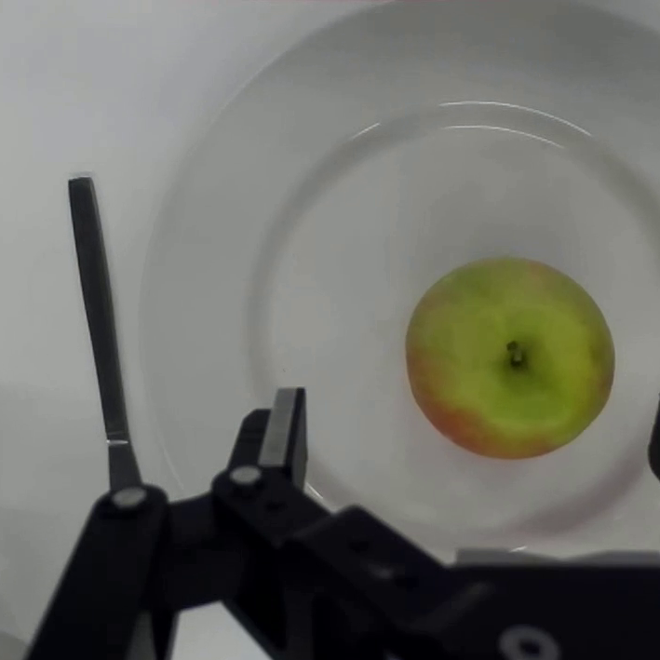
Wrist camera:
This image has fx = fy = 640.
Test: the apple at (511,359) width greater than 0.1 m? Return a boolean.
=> false
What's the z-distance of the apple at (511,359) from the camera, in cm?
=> 19.3 cm
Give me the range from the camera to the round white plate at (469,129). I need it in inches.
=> 9.9 in
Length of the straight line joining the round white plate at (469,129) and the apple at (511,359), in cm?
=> 10.6 cm
